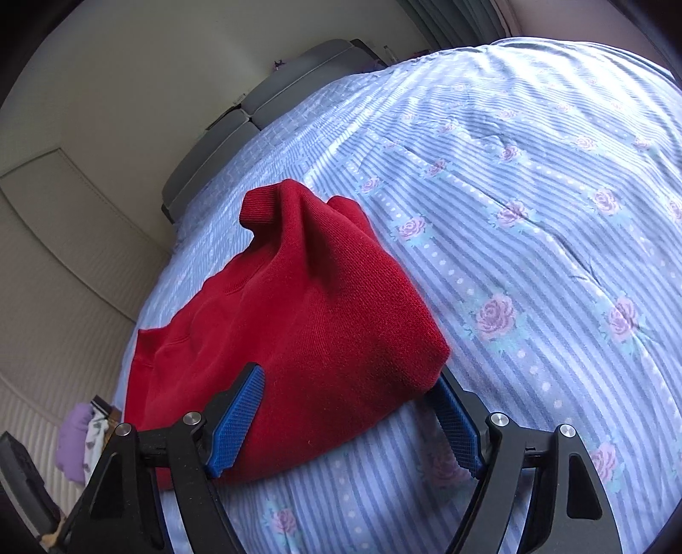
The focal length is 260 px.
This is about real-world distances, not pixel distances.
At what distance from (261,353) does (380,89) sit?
66.5 cm

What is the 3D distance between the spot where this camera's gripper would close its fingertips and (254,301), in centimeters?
5.9

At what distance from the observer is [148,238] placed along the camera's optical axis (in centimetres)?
186.6

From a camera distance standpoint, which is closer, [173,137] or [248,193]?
[248,193]

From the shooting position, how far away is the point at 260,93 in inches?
52.27

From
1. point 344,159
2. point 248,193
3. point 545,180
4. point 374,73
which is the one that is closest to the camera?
point 545,180

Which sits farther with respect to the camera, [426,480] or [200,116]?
[200,116]

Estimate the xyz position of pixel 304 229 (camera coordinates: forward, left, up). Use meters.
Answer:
(0.146, 0.023, 0.036)

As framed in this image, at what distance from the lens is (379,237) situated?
18.3 cm

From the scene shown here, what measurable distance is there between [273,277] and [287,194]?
0.066m

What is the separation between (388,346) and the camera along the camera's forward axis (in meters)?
0.091

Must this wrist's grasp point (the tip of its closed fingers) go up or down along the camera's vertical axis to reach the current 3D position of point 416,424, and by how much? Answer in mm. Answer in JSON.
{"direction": "down", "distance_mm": 23}

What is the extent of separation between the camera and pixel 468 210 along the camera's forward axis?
0.148 m

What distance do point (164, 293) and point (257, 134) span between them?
1.173m

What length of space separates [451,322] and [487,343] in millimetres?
21

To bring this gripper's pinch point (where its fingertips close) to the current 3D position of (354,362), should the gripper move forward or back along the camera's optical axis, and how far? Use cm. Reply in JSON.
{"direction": "back", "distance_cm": 3.3}

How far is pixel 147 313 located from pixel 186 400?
736 millimetres

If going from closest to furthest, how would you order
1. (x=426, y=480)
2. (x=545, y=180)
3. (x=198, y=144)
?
(x=426, y=480) < (x=545, y=180) < (x=198, y=144)

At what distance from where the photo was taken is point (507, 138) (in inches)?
6.23

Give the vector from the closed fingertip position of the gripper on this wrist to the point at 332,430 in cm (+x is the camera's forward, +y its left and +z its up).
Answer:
(-2.9, 0.6, -2.1)

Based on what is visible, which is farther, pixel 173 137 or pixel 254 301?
pixel 173 137

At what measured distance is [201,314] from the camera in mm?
191

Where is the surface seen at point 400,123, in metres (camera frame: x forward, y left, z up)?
(0.276, -0.070, 0.213)

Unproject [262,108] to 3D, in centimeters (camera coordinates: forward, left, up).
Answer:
(135.1, 54.2, 121.2)

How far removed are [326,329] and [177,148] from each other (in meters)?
2.254

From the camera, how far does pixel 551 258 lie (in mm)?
101

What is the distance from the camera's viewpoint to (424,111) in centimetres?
26.8
